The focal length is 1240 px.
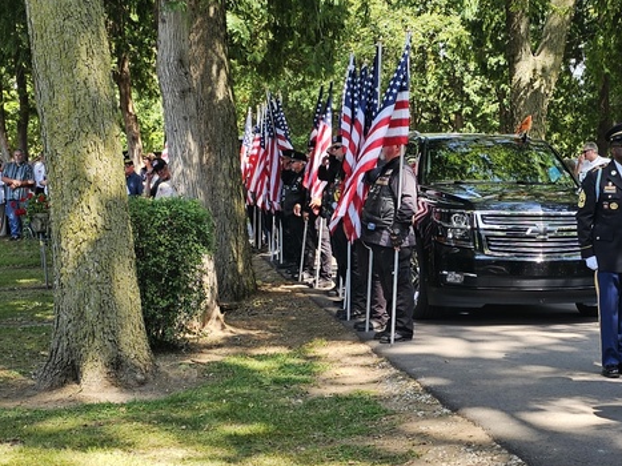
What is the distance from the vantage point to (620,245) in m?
9.86

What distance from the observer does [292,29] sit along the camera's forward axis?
793 inches

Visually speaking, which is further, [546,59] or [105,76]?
[546,59]

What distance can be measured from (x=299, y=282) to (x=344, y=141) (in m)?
5.57

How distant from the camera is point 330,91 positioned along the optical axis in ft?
58.4

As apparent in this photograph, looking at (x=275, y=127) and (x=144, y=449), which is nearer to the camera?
(x=144, y=449)

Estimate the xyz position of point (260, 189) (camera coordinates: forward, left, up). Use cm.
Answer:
(2278, 91, 78)

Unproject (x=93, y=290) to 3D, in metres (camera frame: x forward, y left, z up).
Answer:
(9.40, 1.59, -0.43)

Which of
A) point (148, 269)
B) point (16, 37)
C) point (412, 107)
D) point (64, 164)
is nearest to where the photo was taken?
point (64, 164)

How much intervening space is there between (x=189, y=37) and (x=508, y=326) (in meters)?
4.87

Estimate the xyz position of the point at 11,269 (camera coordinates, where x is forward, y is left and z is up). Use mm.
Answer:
(21544, 5006, -624)

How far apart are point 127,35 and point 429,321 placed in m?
15.6

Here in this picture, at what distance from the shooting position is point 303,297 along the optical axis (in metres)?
16.3

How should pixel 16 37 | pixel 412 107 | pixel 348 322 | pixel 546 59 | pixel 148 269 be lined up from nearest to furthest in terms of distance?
pixel 148 269 → pixel 348 322 → pixel 16 37 → pixel 546 59 → pixel 412 107

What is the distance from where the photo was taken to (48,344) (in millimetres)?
12295

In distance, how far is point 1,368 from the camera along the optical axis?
36.1 ft

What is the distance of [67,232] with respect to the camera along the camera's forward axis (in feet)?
30.5

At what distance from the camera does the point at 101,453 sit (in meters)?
7.57

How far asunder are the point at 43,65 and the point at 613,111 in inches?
1120

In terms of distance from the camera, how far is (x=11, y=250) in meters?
25.9

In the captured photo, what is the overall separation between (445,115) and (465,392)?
33.9 meters

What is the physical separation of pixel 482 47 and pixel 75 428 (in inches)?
1145

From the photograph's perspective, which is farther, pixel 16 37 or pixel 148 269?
pixel 16 37
